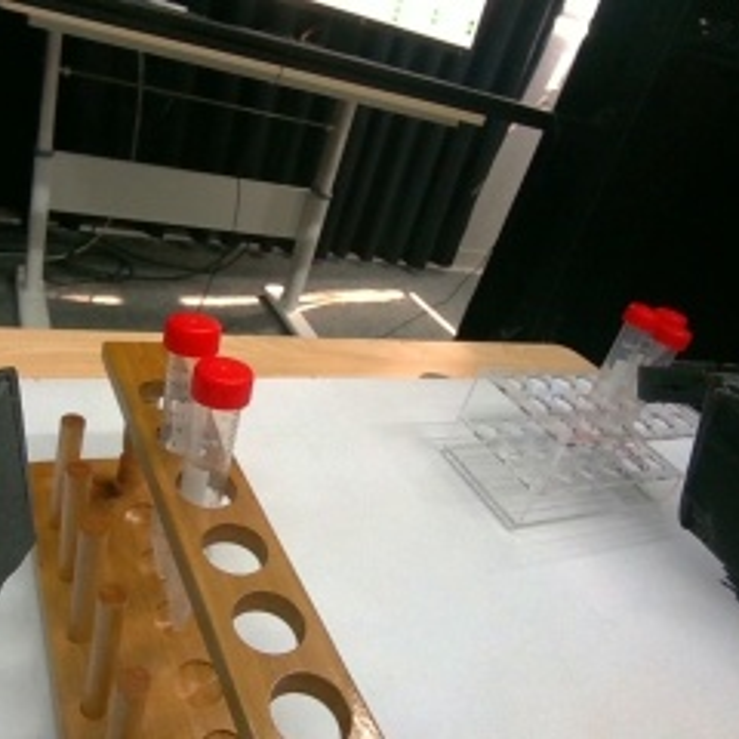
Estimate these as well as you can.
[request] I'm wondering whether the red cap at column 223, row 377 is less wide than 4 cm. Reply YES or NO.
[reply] YES
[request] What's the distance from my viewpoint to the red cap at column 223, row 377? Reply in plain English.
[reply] Relative to the camera, the red cap at column 223, row 377 sits at a depth of 22.5 cm.
